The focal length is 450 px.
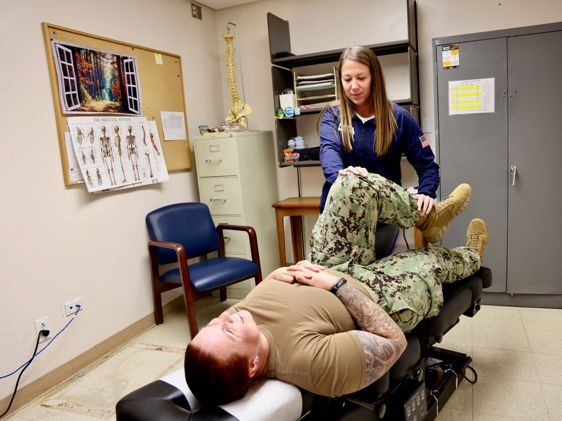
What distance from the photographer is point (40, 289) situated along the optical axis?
2.36 meters

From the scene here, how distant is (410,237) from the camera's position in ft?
11.5

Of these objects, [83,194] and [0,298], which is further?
[83,194]

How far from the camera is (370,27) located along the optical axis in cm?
338

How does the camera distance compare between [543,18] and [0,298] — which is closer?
[0,298]

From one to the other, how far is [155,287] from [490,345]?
209 centimetres

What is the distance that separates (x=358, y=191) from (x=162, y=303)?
2.07m

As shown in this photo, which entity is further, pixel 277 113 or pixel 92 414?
pixel 277 113

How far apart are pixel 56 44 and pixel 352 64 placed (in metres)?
1.63

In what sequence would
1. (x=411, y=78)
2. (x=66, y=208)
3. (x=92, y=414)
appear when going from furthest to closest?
(x=411, y=78)
(x=66, y=208)
(x=92, y=414)

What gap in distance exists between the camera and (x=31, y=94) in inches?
92.1

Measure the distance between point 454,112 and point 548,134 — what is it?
57 cm

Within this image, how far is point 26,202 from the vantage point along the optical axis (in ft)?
7.54

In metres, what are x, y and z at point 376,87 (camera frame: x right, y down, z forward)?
(0.42, -0.55, 1.99)

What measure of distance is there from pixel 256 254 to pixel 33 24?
6.00 feet

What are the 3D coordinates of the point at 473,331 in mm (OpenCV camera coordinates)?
(1157, 724, 2675)

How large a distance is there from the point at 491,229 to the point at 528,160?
1.62 feet

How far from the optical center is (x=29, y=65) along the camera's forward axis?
7.64 ft

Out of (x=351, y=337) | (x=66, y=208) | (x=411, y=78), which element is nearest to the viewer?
(x=351, y=337)

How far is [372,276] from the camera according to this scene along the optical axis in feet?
5.34

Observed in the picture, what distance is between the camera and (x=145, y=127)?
3.02 metres

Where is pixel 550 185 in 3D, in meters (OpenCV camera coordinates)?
(1.68, -0.16, 2.77)

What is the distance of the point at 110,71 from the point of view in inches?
110
